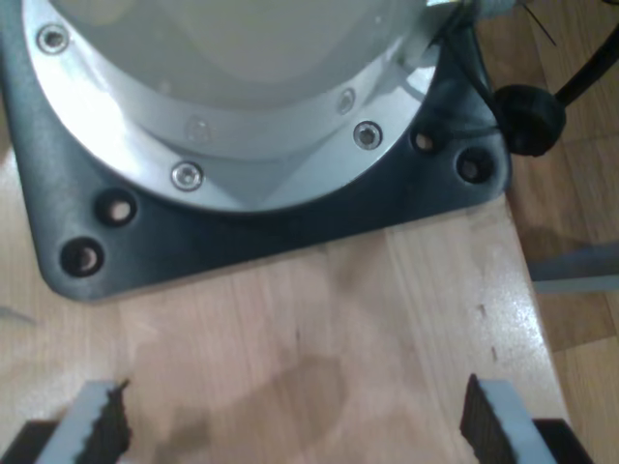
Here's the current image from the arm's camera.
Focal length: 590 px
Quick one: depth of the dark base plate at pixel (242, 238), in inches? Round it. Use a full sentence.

Looking through the camera, the dark base plate at pixel (242, 238) is about 6 in away.

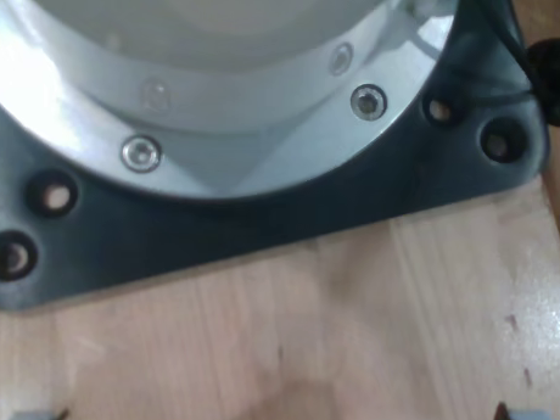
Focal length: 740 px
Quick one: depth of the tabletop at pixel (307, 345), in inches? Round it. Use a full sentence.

Looking through the camera, the tabletop at pixel (307, 345) is about 7 in away.

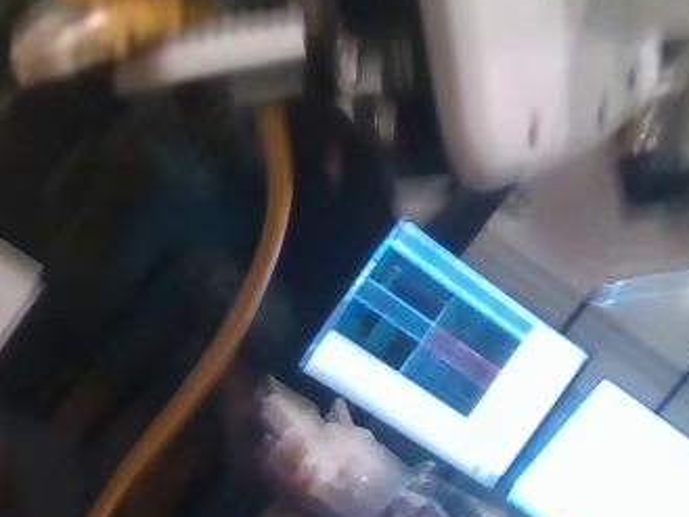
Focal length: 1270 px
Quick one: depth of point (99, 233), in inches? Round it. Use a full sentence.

Looking through the camera, point (99, 233) is about 106 in away.

